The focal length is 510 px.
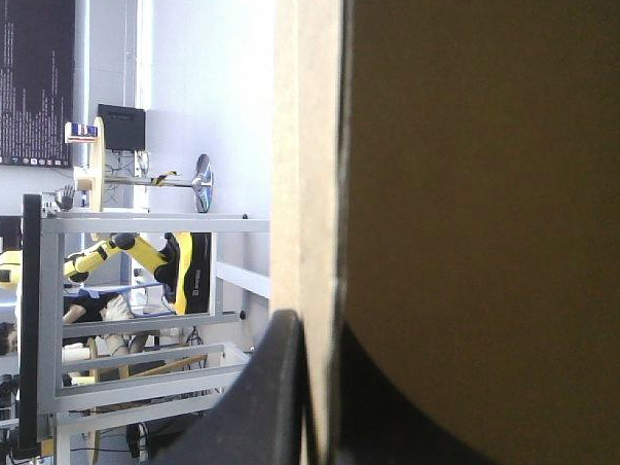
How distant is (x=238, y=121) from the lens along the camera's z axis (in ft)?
11.519

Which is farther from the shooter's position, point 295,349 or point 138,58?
point 138,58

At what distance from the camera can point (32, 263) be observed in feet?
5.833

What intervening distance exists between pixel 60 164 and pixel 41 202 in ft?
11.763

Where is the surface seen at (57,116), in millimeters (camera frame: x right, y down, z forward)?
(-2486, -1141, 4970)

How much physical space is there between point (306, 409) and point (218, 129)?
3.874 metres

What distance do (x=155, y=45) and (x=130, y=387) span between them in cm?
412.7

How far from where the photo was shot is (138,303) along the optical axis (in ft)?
14.395

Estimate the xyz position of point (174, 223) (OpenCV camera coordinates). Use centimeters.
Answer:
(-57.6, -3.8, 215.2)

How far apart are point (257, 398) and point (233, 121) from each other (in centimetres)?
363.1

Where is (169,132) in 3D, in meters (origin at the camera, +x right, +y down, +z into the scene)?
(-1.368, -0.976, 4.898)

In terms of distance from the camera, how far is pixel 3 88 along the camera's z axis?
15.613 ft

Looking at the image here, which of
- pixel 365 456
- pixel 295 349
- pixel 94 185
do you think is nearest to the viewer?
pixel 365 456

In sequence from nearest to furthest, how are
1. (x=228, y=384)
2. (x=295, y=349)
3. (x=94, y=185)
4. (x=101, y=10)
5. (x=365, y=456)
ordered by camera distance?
1. (x=365, y=456)
2. (x=295, y=349)
3. (x=228, y=384)
4. (x=94, y=185)
5. (x=101, y=10)

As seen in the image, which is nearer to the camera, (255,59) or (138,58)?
(255,59)

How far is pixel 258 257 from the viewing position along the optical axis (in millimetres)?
3249

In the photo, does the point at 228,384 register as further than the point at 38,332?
Yes

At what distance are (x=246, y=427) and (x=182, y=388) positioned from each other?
2252mm

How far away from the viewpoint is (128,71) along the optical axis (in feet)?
17.078

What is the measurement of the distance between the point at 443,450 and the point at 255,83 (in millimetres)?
3391

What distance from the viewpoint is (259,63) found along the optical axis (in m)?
3.244

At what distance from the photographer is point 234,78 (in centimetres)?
357.3

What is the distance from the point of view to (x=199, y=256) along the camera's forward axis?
358.3 cm
